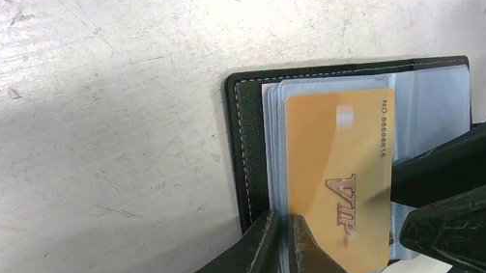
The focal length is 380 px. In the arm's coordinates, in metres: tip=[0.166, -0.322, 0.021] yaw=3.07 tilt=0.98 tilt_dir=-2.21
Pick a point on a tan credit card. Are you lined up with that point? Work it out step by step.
Tan credit card: at (339, 132)
Spot straight below the gripper: (271, 218)
Offset right in the picture ≈ 0.024 m
Offset up in the picture ≈ 0.035 m
Picture right, in the arm's axes = (cos(yaw), sin(yaw)) = (cos(3.07), sin(3.07)) = (-0.997, 0.072)
Picture up, in the arm's axes = (-sin(yaw), cos(yaw)) = (-0.072, -0.997)
Move = offset right * picture right + offset up * picture up = 0.024 * (-0.997, 0.072) + 0.035 * (-0.072, -0.997) = (-0.026, -0.033) m
Goal = tip + move = (0.166, -0.322) + (-0.026, -0.033) = (0.140, -0.355) m
Distance to move = sqrt((-0.026)^2 + (-0.033)^2) = 0.042 m
Lined up (within 0.02 m)? 0.042 >= 0.02, so no
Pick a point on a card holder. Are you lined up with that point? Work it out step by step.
Card holder: at (243, 86)
Spot straight below the gripper: (271, 218)
Offset right in the picture ≈ -0.016 m
Offset up in the picture ≈ 0.051 m
Picture right, in the arm's axes = (cos(yaw), sin(yaw)) = (cos(3.07), sin(3.07)) = (-0.997, 0.072)
Picture up, in the arm's axes = (-sin(yaw), cos(yaw)) = (-0.072, -0.997)
Move = offset right * picture right + offset up * picture up = -0.016 * (-0.997, 0.072) + 0.051 * (-0.072, -0.997) = (0.012, -0.052) m
Goal = tip + move = (0.166, -0.322) + (0.012, -0.052) = (0.178, -0.374) m
Distance to move = sqrt(0.012^2 + (-0.052)^2) = 0.053 m
Lined up (within 0.02 m)? 0.053 >= 0.02, so no
